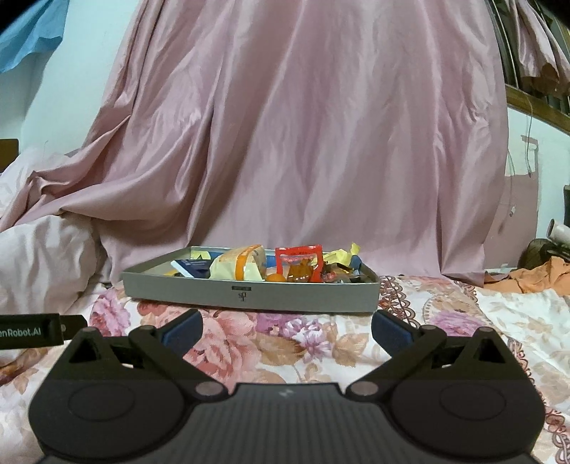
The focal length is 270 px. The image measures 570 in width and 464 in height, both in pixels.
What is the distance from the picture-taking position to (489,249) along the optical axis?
0.627m

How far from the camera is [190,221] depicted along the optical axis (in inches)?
21.04

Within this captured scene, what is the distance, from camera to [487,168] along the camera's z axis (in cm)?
48.8

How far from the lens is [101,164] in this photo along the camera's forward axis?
19.12 inches

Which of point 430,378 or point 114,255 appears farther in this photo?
point 114,255

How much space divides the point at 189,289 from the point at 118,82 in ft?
1.630

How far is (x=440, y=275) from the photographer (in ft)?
1.926

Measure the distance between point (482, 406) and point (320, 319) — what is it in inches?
10.67

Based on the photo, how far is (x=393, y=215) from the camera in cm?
59.5

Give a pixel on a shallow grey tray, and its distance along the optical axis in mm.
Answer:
(249, 296), 308 mm

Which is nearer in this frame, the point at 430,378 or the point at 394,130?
the point at 430,378

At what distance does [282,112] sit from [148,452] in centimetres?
65.5

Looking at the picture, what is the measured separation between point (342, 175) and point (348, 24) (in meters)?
0.377

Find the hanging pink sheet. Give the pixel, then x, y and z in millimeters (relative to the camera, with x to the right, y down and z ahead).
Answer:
(303, 125), at (36, -281, 559)

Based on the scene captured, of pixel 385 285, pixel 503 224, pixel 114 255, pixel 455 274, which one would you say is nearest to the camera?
pixel 385 285

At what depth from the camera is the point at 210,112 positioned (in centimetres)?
47.8

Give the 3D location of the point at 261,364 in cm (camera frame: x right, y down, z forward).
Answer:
(-3.1, 13.9, 29.6)

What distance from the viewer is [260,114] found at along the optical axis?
1.906 feet

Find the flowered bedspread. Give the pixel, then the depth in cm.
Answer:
[285, 343], 29.3 cm

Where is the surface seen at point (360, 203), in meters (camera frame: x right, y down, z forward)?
(0.165, -0.100, 0.576)
